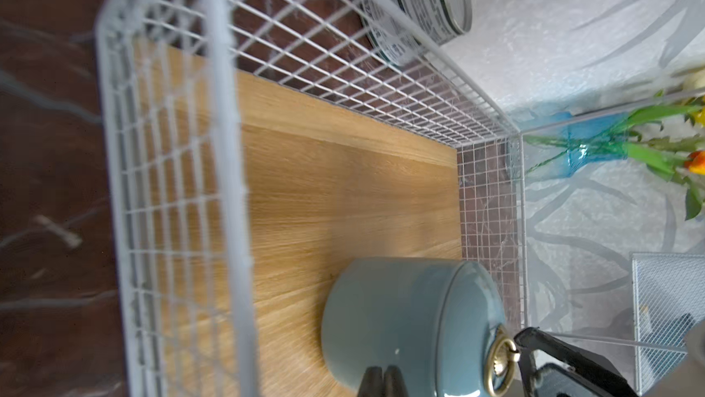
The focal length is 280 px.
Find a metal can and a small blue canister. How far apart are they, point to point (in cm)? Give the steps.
Metal can: pixel (435, 2), depth ≈ 18.6 cm
Small blue canister: pixel (413, 314), depth ≈ 12.5 cm
Difference in the image plane ≈ 17.9 cm
Depth difference = 18.6 - 12.5 = 6.1 cm
Total distance = √(difference in the image plane² + depth difference²) = √(17.9² + 6.1²) = 18.9 cm
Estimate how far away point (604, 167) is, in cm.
63.0
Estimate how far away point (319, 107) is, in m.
0.161
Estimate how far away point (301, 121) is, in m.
0.150
